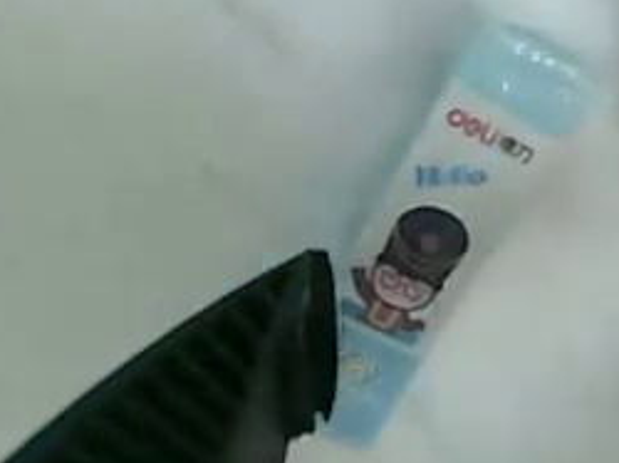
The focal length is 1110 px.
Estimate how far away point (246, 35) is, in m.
0.147
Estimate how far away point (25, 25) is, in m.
0.149
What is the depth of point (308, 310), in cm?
12.9
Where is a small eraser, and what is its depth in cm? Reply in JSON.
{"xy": [516, 95], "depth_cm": 14.0}
